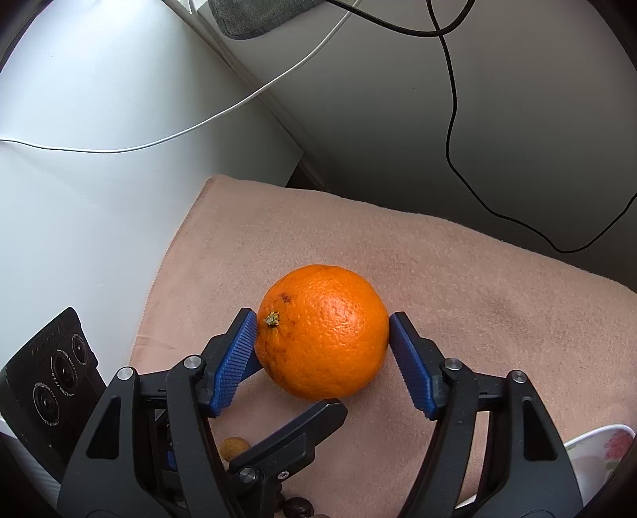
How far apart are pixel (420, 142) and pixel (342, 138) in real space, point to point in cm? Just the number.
11.9
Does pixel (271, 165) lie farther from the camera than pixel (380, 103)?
yes
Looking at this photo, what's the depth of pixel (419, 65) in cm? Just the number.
15.2
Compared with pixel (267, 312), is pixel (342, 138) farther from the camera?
yes
